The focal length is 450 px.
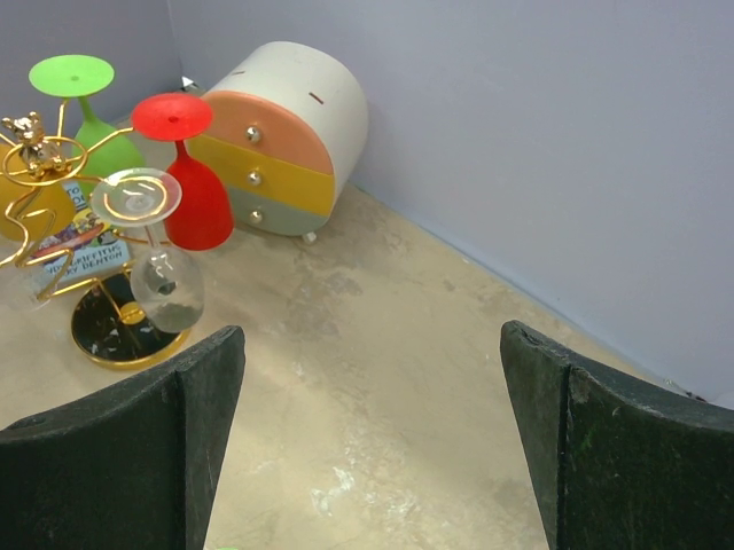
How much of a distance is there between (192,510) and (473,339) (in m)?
0.63

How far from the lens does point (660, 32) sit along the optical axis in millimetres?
475

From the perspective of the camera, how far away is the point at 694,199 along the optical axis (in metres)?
0.55

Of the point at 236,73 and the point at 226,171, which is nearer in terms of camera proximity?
the point at 236,73

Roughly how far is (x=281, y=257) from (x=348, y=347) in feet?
0.64

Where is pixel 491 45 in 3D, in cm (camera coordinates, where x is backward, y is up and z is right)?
(-58.3, 30.8, 15.2)

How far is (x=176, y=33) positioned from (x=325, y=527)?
0.97 meters

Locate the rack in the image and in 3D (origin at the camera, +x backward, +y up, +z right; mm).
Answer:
(34, 160), at (-388, 105, -297)

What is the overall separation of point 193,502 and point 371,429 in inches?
20.24

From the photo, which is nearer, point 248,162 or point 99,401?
point 99,401

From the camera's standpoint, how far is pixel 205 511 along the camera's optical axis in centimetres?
11.6

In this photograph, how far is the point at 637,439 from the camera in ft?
0.24

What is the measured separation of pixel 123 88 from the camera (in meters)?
0.91

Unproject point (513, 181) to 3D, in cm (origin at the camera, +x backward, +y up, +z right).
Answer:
(-68.3, 15.1, 21.1)

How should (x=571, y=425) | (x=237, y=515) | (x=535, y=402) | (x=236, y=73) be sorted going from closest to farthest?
1. (x=571, y=425)
2. (x=535, y=402)
3. (x=237, y=515)
4. (x=236, y=73)

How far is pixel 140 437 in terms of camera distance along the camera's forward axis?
8.4cm

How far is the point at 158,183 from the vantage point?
0.39 metres

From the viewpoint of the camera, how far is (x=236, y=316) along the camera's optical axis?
0.67 metres
